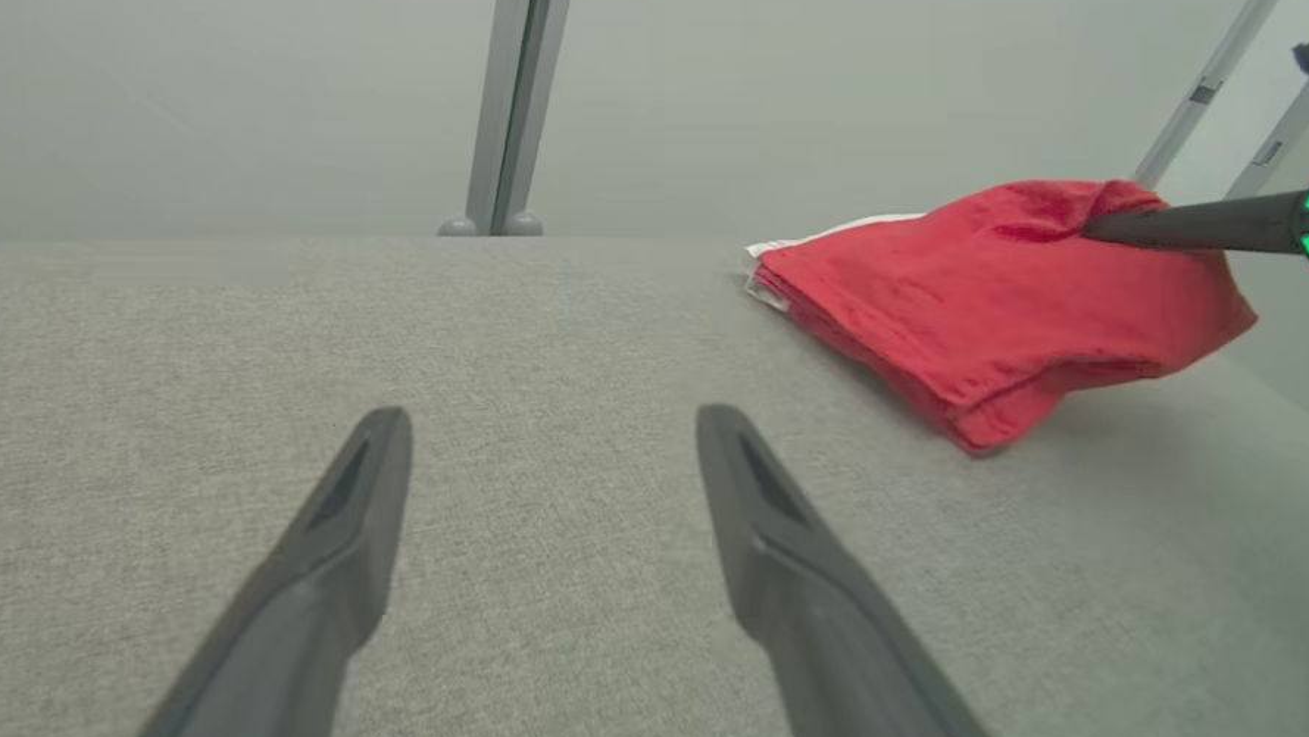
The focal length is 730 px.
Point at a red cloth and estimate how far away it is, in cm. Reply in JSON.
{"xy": [999, 312], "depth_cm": 31.0}
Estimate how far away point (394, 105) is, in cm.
60.2
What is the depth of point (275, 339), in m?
0.268
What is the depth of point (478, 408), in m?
0.255
